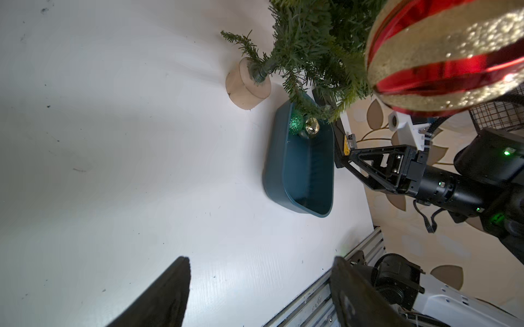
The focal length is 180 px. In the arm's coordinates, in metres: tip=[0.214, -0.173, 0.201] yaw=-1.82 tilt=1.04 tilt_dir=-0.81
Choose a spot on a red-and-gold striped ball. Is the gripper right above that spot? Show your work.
Red-and-gold striped ball: pixel (444, 50)
Where the gripper would land: (159, 247)
Gap right in the image ≈ 0.047 m
Gap up in the image ≈ 0.100 m
Image right, in the arm's axes = (cos(yaw), sin(yaw)) = (cos(-1.82), sin(-1.82)) = (-0.247, -0.969)
Image up, in the arm's axes = (-sin(yaw), cos(yaw)) = (0.969, -0.247)
Move = gap right × image right + gap up × image up = 0.047 × (-0.247, -0.969) + 0.100 × (0.969, -0.247) = (0.085, -0.070) m
Goal = tip + move = (0.214, -0.173) + (0.085, -0.070) = (0.299, -0.243) m
Length of the move = √(0.085² + (-0.070)²) = 0.110 m
Lined up (within 0.02 m)? 0.110 ≥ 0.02, so no
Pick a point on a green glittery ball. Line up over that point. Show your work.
Green glittery ball: pixel (299, 126)
Where the gripper would land: (159, 247)
Gap right in the image ≈ 0.247 m
Gap up in the image ≈ 0.239 m
Image right, in the arm's axes = (cos(yaw), sin(yaw)) = (cos(-1.82), sin(-1.82)) = (-0.247, -0.969)
Image up, in the arm's axes = (-sin(yaw), cos(yaw)) = (0.969, -0.247)
Move = gap right × image right + gap up × image up = 0.247 × (-0.247, -0.969) + 0.239 × (0.969, -0.247) = (0.171, -0.298) m
Goal = tip + move = (0.214, -0.173) + (0.171, -0.298) = (0.385, -0.471) m
Length of the move = √(0.171² + (-0.298)²) = 0.344 m
Lined up before moving (within 0.02 m)? 0.344 ≥ 0.02, so no
